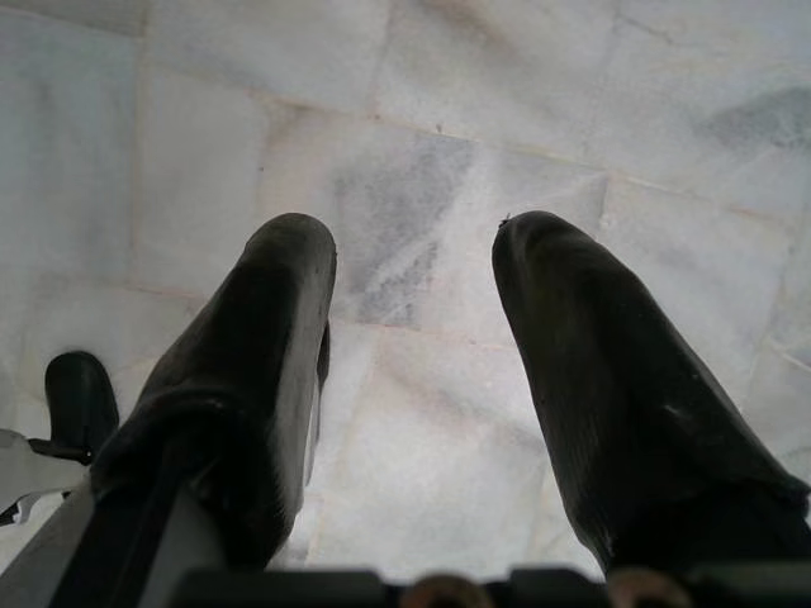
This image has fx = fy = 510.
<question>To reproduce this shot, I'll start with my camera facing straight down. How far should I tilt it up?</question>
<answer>7°</answer>
